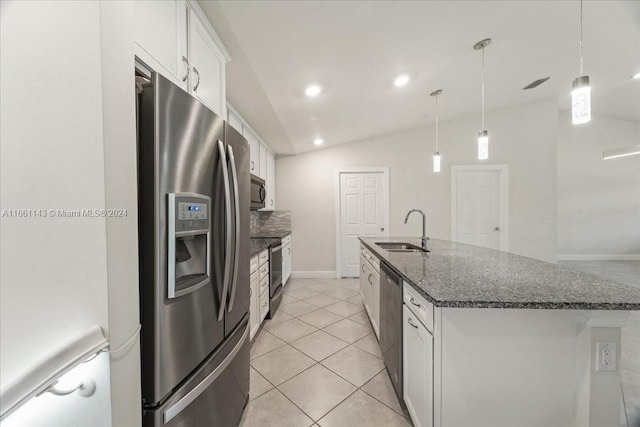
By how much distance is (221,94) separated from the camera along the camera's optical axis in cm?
180

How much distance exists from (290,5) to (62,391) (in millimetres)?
1977

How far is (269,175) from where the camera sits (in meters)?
4.30

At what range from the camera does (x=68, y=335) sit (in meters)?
0.54

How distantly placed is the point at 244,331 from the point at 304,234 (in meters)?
3.39

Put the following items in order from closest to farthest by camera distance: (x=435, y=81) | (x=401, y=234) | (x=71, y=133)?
(x=71, y=133), (x=435, y=81), (x=401, y=234)

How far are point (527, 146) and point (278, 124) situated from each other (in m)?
4.55

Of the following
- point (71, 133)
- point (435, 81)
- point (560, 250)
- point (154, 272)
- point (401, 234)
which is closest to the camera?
point (71, 133)

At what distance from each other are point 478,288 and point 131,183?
1.41m

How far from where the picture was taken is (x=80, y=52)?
55 centimetres

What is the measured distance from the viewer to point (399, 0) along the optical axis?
1.62 meters

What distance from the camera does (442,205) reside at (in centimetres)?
465

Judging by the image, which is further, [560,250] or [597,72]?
[560,250]

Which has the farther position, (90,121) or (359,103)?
(359,103)

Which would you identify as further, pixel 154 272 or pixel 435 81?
pixel 435 81

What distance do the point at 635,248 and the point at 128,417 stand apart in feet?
33.3

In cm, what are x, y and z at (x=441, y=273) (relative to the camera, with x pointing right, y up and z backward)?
(70, -35, -142)

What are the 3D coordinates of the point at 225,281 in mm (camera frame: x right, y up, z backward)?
(-437, -314, -1138)

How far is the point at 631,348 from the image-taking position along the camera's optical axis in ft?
7.29

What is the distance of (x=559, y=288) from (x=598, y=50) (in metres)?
3.55

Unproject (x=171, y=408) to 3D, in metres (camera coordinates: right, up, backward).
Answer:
(-0.52, -0.68, -0.86)

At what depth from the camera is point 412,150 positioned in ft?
15.4

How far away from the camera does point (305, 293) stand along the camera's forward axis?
3867mm
